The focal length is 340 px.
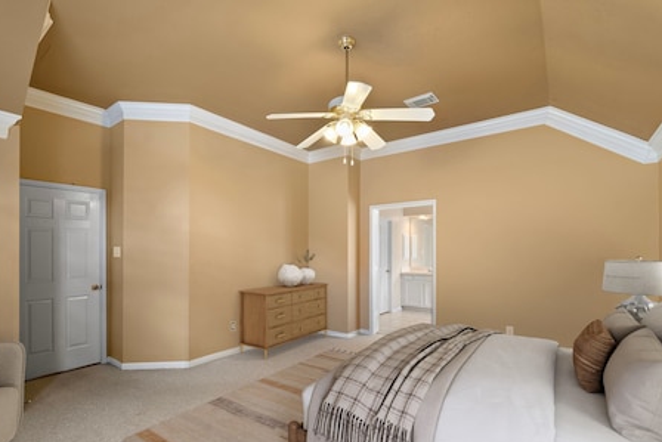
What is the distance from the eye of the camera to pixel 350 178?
5.37 m

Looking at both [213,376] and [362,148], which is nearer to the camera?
[213,376]

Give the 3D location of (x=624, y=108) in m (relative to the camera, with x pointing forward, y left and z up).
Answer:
(3.26, -2.53, 0.95)

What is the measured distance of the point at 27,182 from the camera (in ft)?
10.8

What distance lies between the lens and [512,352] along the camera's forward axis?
2.14 m

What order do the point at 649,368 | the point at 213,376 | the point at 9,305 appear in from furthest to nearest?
the point at 213,376
the point at 9,305
the point at 649,368

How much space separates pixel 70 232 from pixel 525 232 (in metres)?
5.19

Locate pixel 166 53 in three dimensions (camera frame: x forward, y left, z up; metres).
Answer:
(2.86, 1.38, 1.37)

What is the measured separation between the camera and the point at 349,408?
1665 mm

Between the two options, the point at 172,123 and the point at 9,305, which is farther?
the point at 172,123

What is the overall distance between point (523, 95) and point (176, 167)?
12.4 feet

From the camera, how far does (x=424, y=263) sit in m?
8.40

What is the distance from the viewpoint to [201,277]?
12.9 feet

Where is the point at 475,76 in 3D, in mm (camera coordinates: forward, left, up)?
(3340, -1289, 1298)

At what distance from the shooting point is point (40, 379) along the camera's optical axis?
127 inches

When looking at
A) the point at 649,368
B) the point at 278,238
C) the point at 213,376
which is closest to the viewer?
the point at 649,368

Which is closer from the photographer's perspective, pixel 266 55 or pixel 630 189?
pixel 266 55

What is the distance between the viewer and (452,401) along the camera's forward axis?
5.09 ft

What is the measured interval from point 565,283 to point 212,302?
160 inches

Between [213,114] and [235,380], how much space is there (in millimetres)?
3005

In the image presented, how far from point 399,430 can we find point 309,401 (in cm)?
55

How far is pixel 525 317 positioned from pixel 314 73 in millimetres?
3599

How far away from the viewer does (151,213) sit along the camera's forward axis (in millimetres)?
3748
